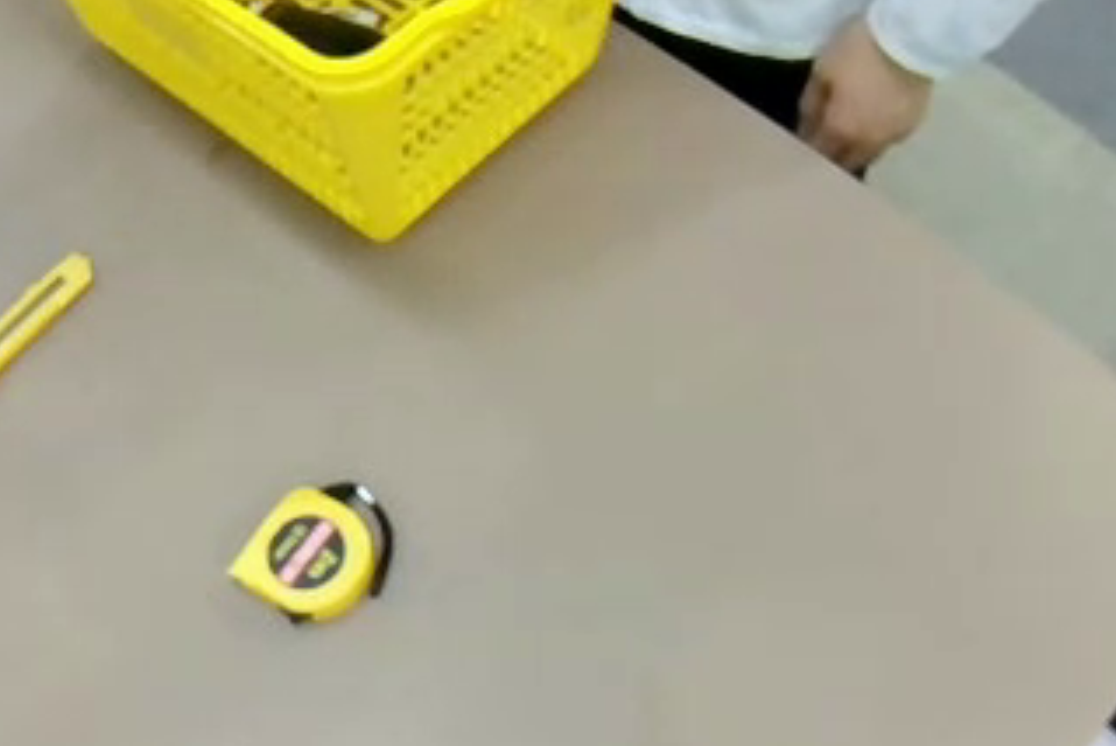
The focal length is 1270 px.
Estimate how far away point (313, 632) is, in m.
0.618
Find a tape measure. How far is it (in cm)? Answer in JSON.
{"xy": [316, 551], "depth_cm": 61.2}
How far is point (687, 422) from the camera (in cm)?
64.9
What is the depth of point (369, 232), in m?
0.683
